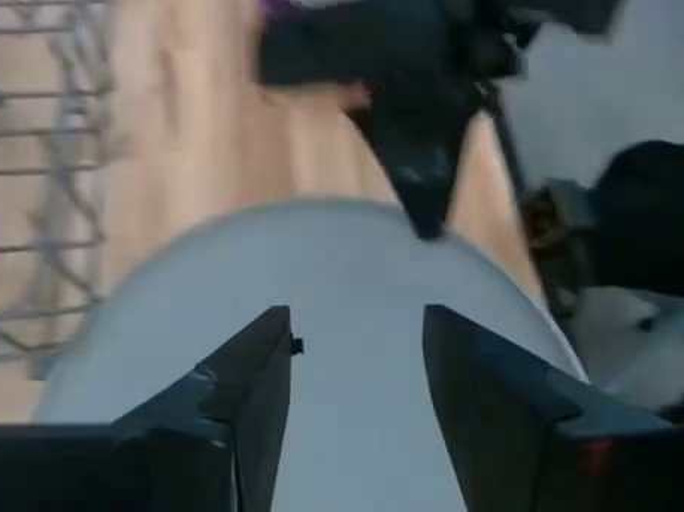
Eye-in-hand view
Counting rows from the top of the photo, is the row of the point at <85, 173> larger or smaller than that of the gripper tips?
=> Smaller.
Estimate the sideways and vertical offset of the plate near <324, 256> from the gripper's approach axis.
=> Left: 0.007 m, down: 0.036 m.
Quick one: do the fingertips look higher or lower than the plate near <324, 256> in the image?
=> Lower.
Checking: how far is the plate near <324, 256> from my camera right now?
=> Around 0.257 m.
